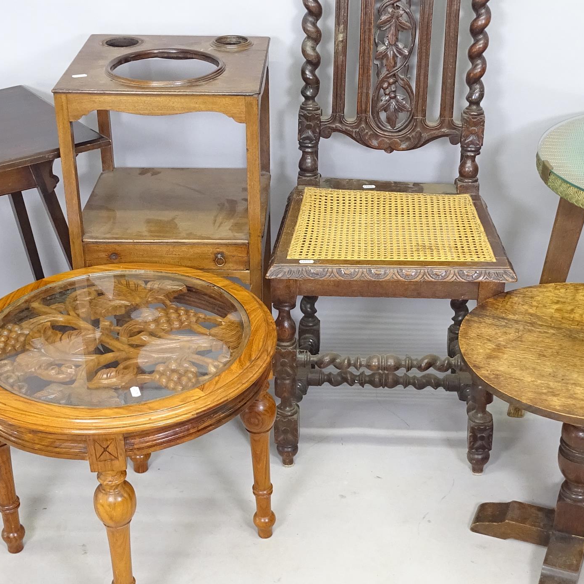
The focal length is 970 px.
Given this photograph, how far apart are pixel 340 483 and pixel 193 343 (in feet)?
2.29

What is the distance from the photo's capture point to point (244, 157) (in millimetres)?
2986

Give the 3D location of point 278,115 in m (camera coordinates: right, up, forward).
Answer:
(-0.04, 0.53, 2.92)

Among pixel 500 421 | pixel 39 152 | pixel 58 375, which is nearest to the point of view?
pixel 58 375

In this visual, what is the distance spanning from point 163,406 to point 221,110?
2.48 ft

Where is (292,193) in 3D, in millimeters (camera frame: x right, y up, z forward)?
(3, 275, 2720)

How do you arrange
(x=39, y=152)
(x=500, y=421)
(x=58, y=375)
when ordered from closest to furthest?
(x=58, y=375), (x=39, y=152), (x=500, y=421)

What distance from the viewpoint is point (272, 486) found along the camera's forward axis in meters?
2.47

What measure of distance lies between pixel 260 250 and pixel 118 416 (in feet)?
2.31

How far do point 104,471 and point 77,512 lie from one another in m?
0.61

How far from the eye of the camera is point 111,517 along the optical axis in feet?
6.58

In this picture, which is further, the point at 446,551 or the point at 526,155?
the point at 526,155

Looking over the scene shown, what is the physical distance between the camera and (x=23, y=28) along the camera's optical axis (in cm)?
282

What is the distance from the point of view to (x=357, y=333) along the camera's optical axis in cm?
322

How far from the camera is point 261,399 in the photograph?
221 centimetres

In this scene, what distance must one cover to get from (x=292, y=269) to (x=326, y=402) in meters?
0.75

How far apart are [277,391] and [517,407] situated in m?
0.66

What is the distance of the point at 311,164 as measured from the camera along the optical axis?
281cm

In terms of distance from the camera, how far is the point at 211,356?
2.11 metres

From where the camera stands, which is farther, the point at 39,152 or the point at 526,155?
the point at 526,155

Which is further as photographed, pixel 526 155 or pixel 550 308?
pixel 526 155

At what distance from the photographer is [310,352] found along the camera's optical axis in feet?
9.40

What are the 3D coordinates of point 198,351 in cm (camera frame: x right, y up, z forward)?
(-20, -13, 212)
